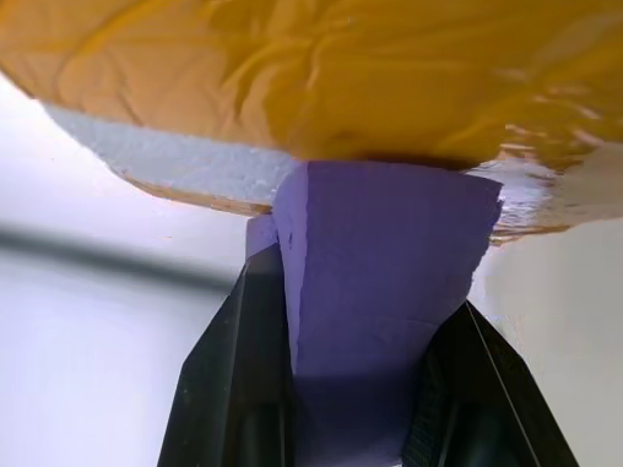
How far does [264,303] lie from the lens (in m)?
0.070

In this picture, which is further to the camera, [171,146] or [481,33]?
[171,146]

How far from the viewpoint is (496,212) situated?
0.064m

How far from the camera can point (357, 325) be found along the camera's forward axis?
6.3 centimetres

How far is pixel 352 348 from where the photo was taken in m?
0.064

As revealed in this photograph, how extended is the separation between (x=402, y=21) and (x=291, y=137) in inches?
0.76

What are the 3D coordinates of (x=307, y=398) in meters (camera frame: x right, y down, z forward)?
(-0.001, 0.023, 0.067)

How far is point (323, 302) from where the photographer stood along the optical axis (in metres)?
0.061

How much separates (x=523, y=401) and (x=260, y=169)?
0.153 ft

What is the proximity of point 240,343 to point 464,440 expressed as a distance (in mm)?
32

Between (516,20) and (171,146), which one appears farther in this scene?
(171,146)

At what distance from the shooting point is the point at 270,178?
0.232ft

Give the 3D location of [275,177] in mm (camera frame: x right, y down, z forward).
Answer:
(-5, -8, 70)

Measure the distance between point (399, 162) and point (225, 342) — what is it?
33mm

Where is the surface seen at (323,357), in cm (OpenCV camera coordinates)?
(0.1, 1.6, 6.4)

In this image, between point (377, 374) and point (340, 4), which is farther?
point (377, 374)

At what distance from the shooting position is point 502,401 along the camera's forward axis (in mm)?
63

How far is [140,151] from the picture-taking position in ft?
0.242

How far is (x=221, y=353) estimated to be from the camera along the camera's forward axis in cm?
6.3

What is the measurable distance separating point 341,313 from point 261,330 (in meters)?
0.012
